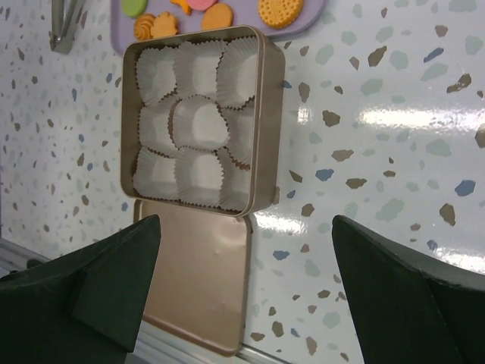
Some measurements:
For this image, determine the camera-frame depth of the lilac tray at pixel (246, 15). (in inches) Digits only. 13.0
